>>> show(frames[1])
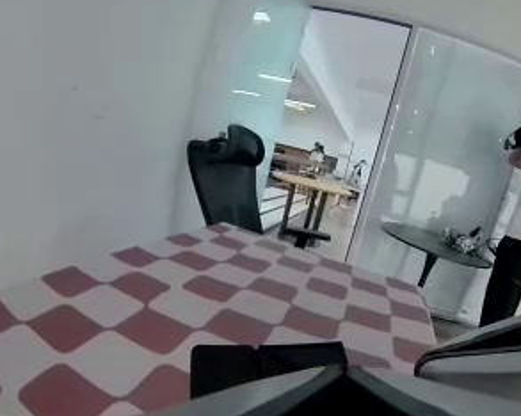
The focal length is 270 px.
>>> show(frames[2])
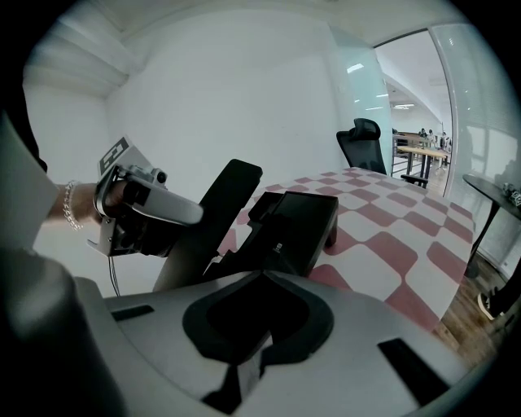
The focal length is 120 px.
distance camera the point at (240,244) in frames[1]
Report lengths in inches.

26.7 inches

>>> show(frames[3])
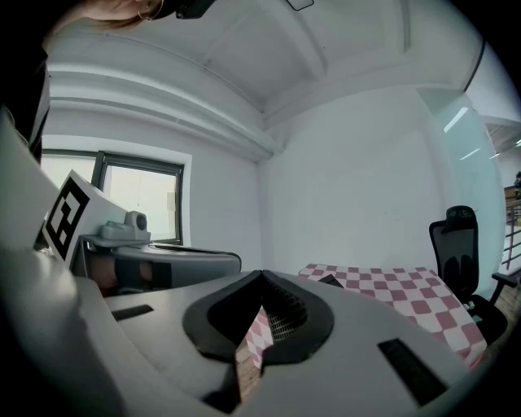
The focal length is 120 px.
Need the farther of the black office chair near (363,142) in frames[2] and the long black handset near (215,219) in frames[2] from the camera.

The black office chair

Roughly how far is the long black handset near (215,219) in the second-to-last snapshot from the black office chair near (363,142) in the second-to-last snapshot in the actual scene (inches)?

47.7 inches

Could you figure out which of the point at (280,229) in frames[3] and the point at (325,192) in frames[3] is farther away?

The point at (280,229) in frames[3]

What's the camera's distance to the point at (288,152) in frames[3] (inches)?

61.2 inches

